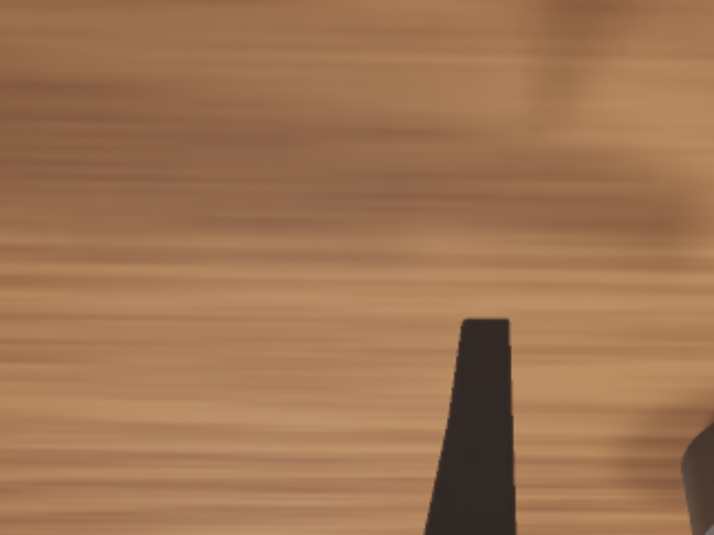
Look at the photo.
[request] Find the distance between the spot at pixel <655, 82> and the camera.
[reply] Approximately 12.6cm.
[request] What's the range from the camera to the spot at pixel <611, 34>?
[reply] Approximately 12.1cm.
[request] Please tell me the depth of the spot at pixel <474, 309> as seen from the camera.
[reply] Approximately 16.6cm.
[request] Looking at this photo, what's the depth of the spot at pixel <25, 230>?
[reply] Approximately 16.0cm.
[request] Tell me how far into the scene the spot at pixel <153, 481> sits, measured from the camera.
[reply] Approximately 21.7cm.
[request] Who's closer to the camera, the spot at pixel <351, 25> or the spot at pixel <521, 225>?
[reply] The spot at pixel <351, 25>.
